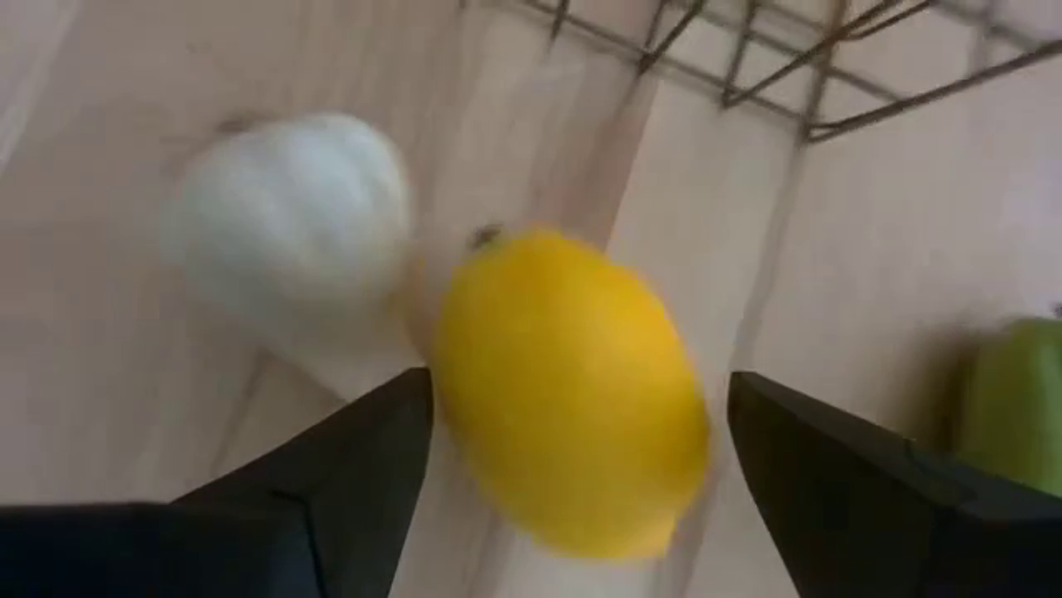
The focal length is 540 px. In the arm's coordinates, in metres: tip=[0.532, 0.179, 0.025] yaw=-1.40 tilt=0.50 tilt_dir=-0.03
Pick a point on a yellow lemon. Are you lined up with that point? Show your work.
Yellow lemon: at (568, 417)
Where the gripper would land: (588, 392)
Gap right in the image ≈ -0.007 m
Gap up in the image ≈ -0.004 m
Image right, in the arm's axes = (cos(yaw), sin(yaw)) = (cos(-1.40), sin(-1.40)) = (0.170, -0.985)
Image up, in the arm's axes = (-sin(yaw), cos(yaw)) = (0.985, 0.170)
Move = gap right × image right + gap up × image up = -0.007 × (0.170, -0.985) + (-0.004) × (0.985, 0.170) = (-0.005, 0.006) m
New position = tip + move = (0.532, 0.179) + (-0.005, 0.006) = (0.527, 0.185) m
Length of the move = √((-0.005)² + 0.006²) = 0.008 m
Lined up (within 0.02 m)? 0.008 < 0.02, so yes
